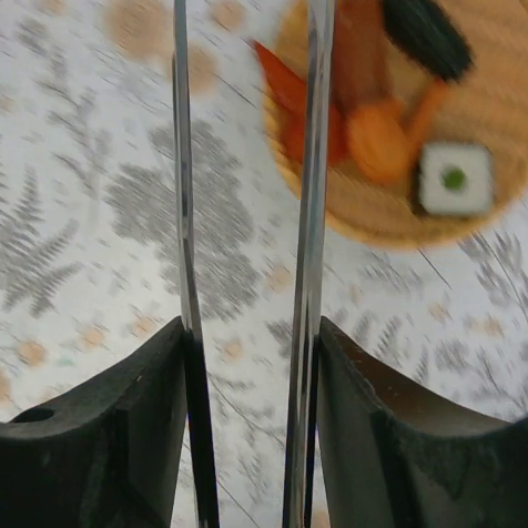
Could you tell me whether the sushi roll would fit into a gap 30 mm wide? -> No
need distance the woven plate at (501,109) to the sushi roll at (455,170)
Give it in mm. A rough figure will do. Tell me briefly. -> Just about 55 mm.
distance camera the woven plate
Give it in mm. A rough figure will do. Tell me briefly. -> Maybe 290 mm.
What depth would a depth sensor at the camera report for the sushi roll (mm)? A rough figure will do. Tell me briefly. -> 277 mm, roughly.
